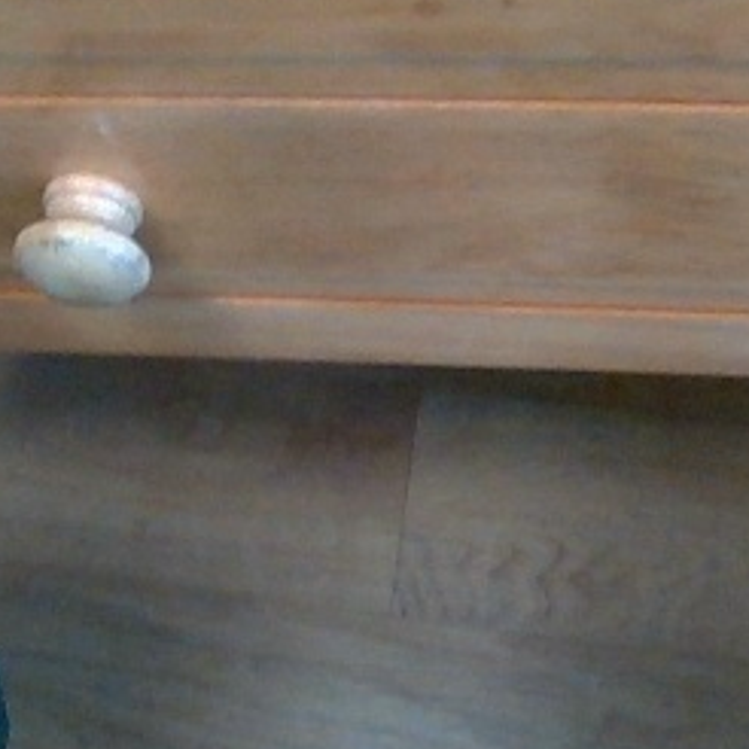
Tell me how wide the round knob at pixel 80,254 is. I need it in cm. 2.0 cm.
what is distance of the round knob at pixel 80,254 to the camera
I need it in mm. 218 mm.
